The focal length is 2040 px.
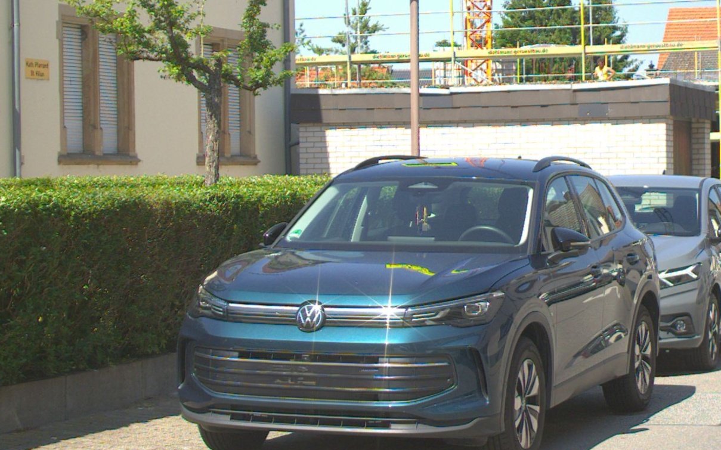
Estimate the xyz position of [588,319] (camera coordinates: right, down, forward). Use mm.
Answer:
(1296, 532, 11553)

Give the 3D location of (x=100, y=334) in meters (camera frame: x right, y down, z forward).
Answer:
(-1.63, 0.68, 12.89)

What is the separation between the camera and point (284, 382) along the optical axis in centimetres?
1038

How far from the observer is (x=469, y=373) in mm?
10193

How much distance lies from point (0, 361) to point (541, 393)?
305 centimetres

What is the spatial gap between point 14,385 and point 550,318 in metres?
3.03

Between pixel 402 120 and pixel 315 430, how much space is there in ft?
72.4

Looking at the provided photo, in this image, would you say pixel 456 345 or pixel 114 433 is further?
pixel 114 433

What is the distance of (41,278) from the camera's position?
11638 millimetres

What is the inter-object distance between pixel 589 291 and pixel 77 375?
3.12 m

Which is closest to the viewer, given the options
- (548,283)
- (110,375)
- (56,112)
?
(548,283)

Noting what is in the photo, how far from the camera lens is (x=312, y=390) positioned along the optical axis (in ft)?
34.0

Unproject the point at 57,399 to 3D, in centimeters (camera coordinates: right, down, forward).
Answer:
(-179, 102, 1213)

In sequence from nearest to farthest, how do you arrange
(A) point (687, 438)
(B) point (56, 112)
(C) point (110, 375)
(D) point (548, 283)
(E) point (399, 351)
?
(E) point (399, 351) → (D) point (548, 283) → (A) point (687, 438) → (C) point (110, 375) → (B) point (56, 112)

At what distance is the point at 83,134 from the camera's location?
88.8 ft

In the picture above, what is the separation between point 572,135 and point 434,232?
19782 millimetres

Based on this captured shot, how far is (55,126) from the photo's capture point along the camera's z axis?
86.4ft

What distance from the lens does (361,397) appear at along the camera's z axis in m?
9.98

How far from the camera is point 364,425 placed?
33.5 feet

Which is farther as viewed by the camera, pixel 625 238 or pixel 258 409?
pixel 625 238

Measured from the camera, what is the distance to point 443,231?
541 inches

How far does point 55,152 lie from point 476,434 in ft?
55.5

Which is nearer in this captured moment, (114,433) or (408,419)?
(408,419)
